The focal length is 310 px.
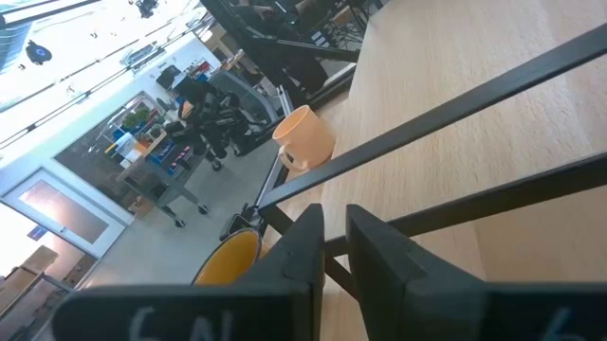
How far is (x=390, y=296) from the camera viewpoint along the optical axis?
66 millimetres

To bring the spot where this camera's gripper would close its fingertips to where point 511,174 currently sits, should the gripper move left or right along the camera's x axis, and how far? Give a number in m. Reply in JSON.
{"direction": "right", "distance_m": 0.062}

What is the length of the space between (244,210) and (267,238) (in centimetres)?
7.5

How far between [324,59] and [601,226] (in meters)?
0.68

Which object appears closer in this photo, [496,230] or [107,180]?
[496,230]

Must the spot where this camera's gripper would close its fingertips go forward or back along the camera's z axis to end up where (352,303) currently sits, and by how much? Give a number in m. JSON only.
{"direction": "forward", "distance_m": 0.190}

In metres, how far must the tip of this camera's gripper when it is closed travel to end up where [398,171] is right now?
0.06

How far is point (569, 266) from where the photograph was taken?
0.20 m

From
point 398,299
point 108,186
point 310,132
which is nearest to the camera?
point 398,299

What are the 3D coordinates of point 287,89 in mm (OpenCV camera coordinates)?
(-41, -222, 828)

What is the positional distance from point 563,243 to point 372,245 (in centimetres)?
21.4

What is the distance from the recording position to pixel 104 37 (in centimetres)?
401.1

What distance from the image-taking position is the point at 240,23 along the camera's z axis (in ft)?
2.44

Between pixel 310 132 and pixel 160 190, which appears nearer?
pixel 310 132

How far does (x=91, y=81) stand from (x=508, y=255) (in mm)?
4922

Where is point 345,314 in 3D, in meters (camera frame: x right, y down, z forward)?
(0.041, 0.138, 0.296)

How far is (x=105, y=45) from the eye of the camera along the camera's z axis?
4.03 metres

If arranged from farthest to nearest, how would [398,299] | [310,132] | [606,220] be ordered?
[310,132]
[606,220]
[398,299]

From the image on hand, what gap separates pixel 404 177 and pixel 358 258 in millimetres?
68

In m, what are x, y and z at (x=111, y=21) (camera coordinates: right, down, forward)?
(-2.538, -1.994, 4.026)

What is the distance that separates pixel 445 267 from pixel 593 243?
0.21m

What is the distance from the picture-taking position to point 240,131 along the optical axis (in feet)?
3.33

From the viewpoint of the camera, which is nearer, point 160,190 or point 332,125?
point 332,125

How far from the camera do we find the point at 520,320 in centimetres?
3.5

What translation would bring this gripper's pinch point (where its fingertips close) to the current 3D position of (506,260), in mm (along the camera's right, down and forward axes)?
(141, 48, 117)

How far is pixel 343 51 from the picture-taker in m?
0.75

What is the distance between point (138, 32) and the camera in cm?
418.0
